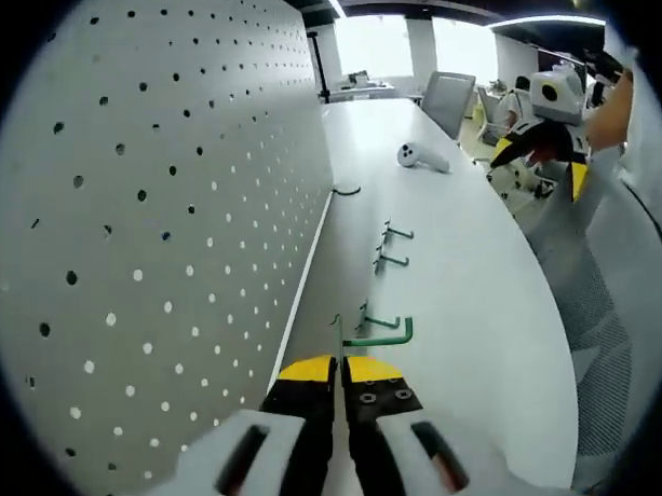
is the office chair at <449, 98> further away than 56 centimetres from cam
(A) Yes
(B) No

(A)

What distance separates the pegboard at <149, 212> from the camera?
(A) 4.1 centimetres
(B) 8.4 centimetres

(B)

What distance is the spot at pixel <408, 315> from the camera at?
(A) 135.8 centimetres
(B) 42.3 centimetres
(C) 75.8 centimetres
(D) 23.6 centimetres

(D)

